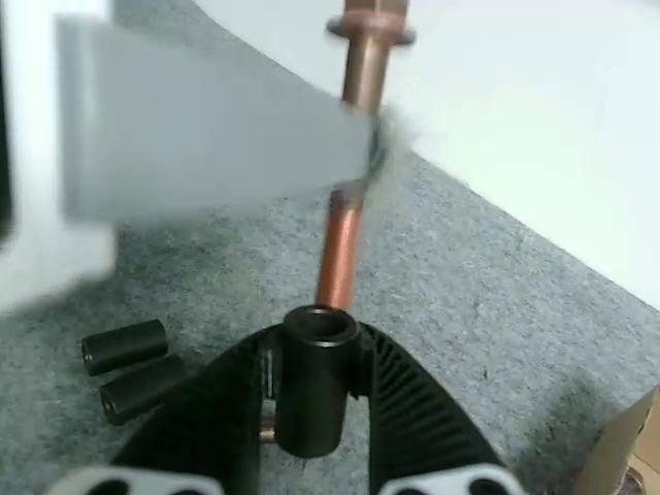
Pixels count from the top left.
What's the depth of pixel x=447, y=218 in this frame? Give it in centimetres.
That's 40.8 cm.
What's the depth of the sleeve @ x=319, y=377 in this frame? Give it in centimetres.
That's 10.6 cm.
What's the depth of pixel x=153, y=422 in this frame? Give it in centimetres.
That's 8.4 cm.
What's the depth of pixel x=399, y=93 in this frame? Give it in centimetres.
That's 48.2 cm.
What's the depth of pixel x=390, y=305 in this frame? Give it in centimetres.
That's 29.9 cm.
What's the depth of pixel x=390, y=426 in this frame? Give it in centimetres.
That's 8.9 cm.
